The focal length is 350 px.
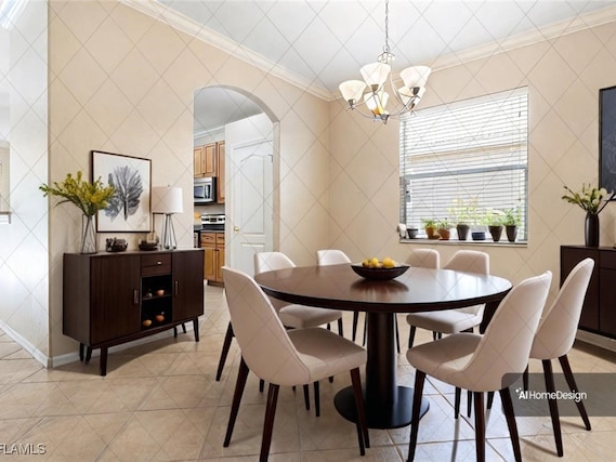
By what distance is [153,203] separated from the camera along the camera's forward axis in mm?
2963

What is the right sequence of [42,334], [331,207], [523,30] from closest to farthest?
1. [42,334]
2. [523,30]
3. [331,207]

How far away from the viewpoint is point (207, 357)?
2758 mm

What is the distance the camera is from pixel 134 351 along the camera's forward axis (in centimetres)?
287

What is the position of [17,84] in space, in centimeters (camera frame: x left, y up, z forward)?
(230, 116, 288)

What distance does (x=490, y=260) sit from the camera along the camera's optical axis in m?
3.61

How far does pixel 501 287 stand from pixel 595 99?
242 cm

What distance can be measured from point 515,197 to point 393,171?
1371 mm

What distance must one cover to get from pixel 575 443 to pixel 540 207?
7.44 ft

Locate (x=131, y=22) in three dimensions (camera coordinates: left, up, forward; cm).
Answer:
(141, 167, 287)

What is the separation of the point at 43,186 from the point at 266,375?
2.10 meters

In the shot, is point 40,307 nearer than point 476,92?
Yes

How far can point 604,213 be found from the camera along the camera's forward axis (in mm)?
2922

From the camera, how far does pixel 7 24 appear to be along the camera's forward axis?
3038 mm

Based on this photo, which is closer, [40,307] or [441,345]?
[441,345]

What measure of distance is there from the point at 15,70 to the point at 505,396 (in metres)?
3.98

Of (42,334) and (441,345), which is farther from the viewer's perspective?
(42,334)

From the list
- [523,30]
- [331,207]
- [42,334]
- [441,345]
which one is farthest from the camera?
[331,207]

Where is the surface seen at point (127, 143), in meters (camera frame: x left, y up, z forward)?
(1.45, 0.70, 2.88)

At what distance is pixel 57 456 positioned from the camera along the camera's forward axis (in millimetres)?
1596

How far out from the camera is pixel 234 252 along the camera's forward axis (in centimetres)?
542

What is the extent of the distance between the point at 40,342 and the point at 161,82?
2.25 meters

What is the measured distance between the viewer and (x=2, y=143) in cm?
577
